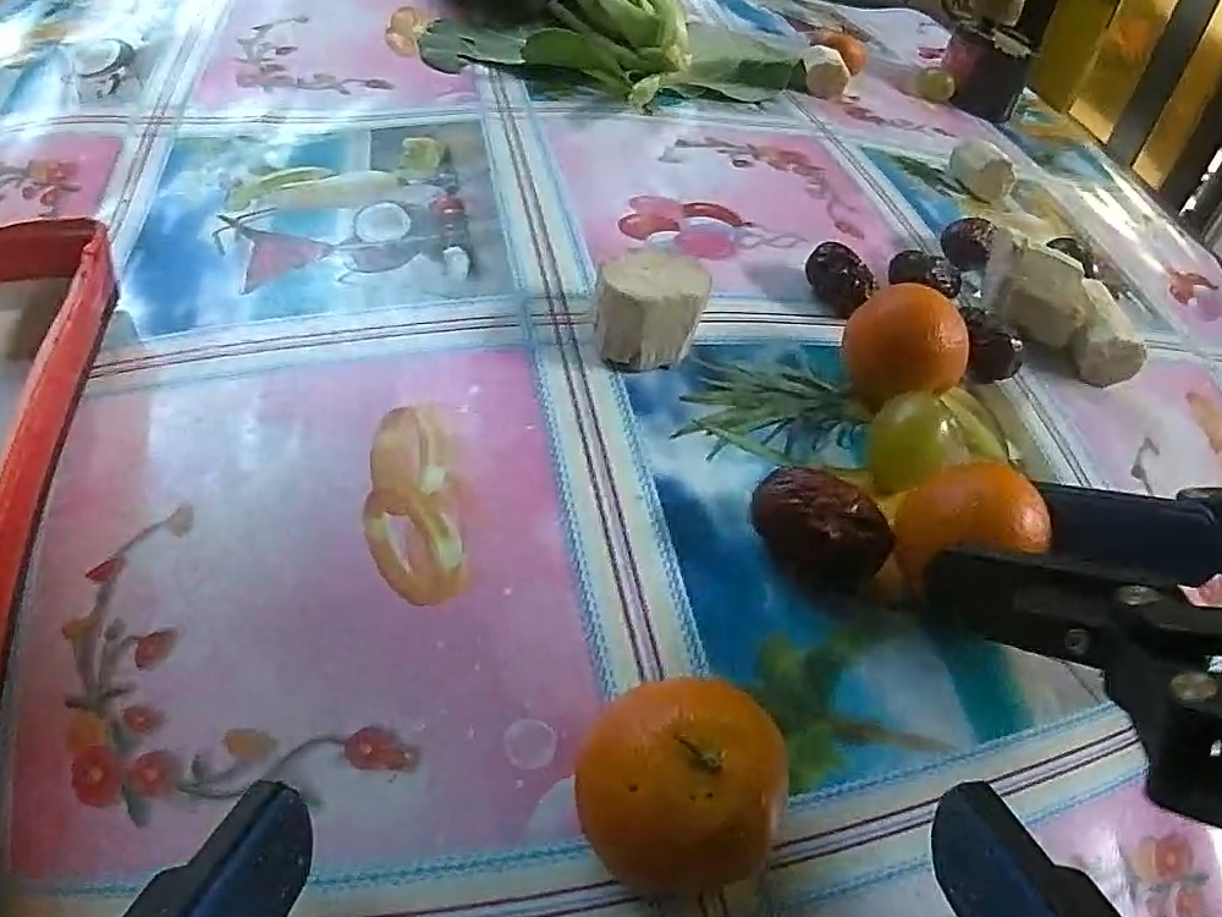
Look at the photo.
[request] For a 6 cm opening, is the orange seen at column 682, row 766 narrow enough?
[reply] Yes
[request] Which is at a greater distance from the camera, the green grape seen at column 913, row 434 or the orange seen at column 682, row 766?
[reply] The green grape
